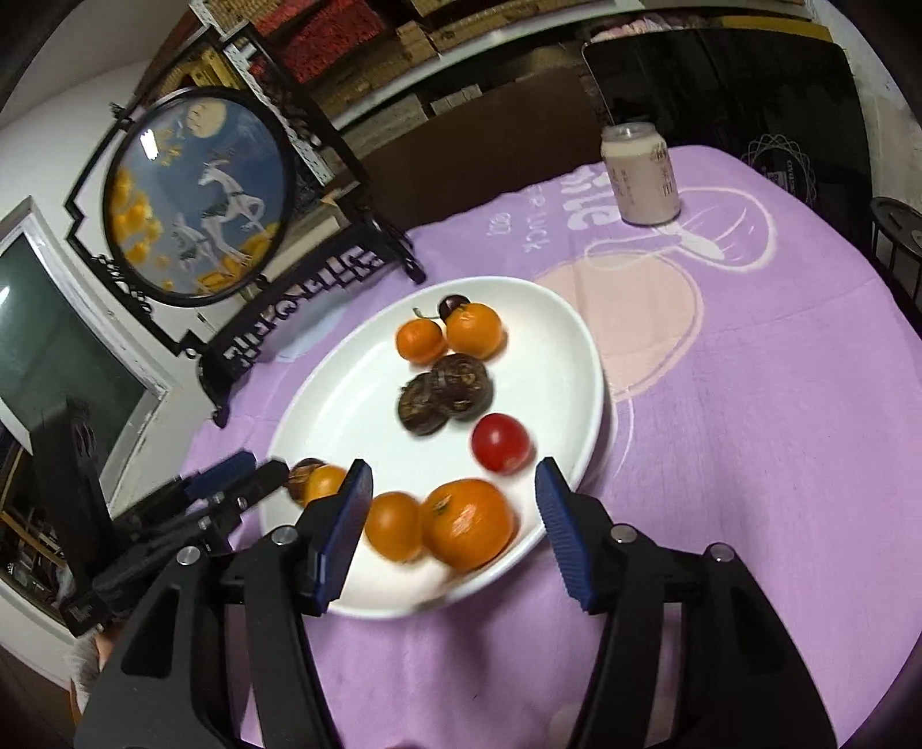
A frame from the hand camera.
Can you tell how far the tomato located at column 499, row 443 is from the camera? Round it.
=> 17 centimetres or so.
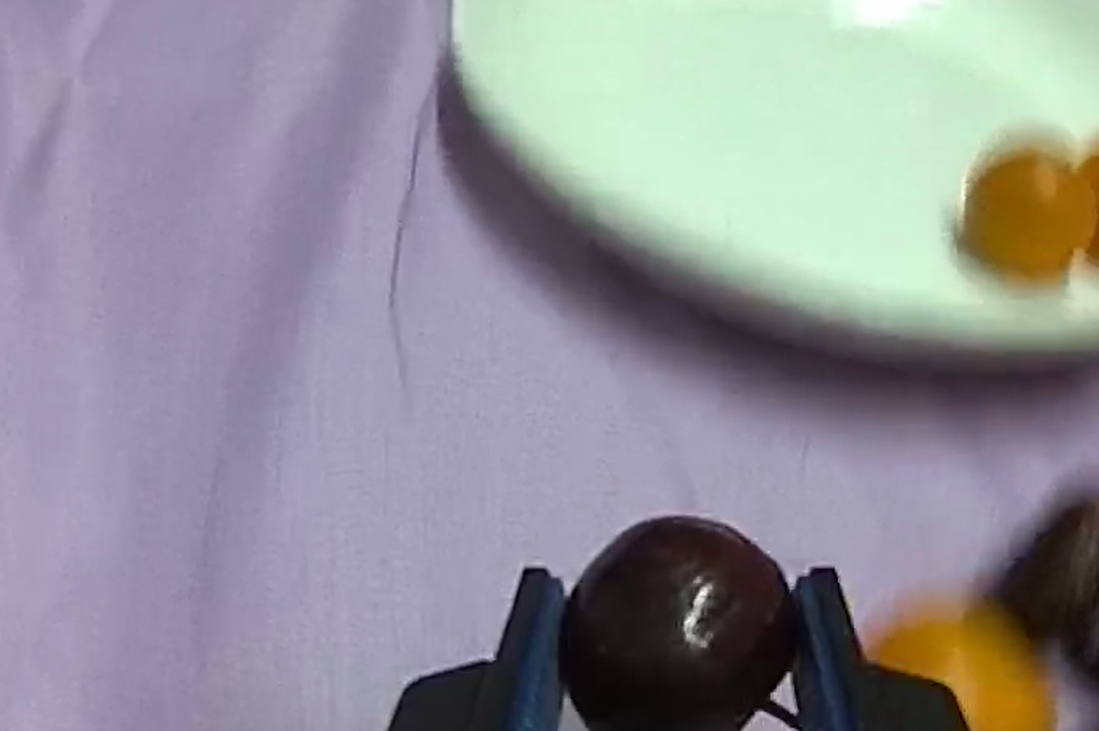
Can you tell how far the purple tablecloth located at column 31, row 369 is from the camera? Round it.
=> 20 centimetres or so.
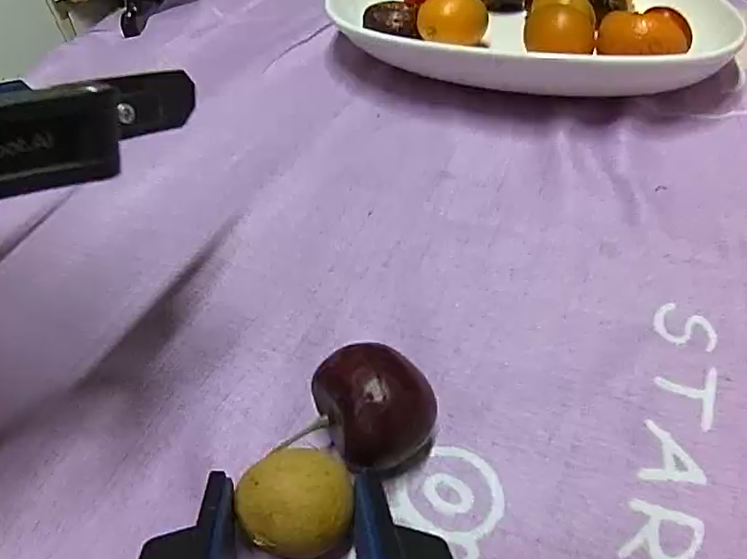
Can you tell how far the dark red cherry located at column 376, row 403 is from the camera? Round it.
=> 12 centimetres or so.
